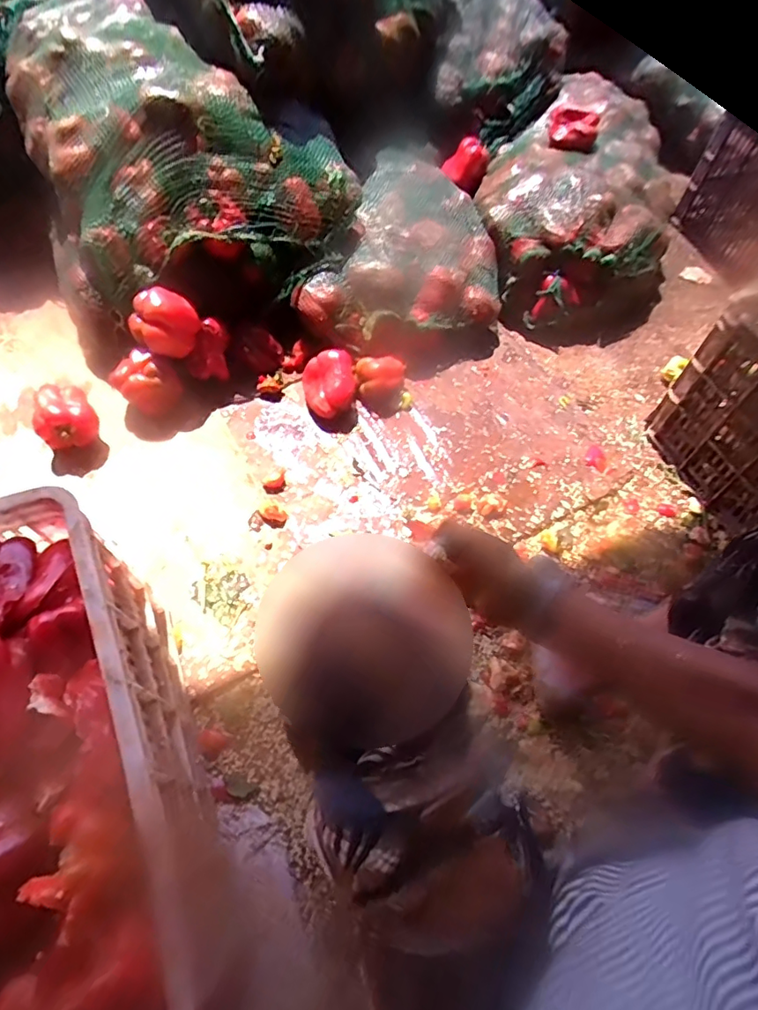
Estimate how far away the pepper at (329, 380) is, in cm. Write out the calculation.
Edge pixels: (330, 349), (330, 421)
True size ≈ 13.5 cm
Size in pixels = 421 - 349 = 72 px
Focal length ≈ 540 px
Distance from the camera = focal length * true size / size in pixels = 540 * 13.5 / 72 = 101.2 cm
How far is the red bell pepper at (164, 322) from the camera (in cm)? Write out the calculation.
Edge pixels: (132, 303), (201, 328)
True size ≈ 12.5 cm
Size in pixels = sqrt((201 - 132)^2 + (328 - 303)^2) = 73 px
Distance from the camera = focal length * true size / size in pixels = 540 * 12.5 / 73 = 92.5 cm
